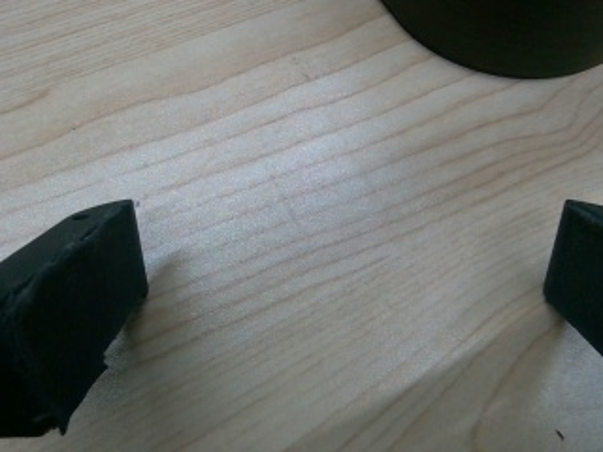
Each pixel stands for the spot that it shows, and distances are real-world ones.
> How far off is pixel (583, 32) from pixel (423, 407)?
I get 10.0 cm.
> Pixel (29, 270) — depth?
The depth is 5.9 cm.
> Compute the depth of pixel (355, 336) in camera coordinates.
Close to 9.1 cm.
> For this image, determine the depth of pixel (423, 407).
It's about 8.5 cm away.
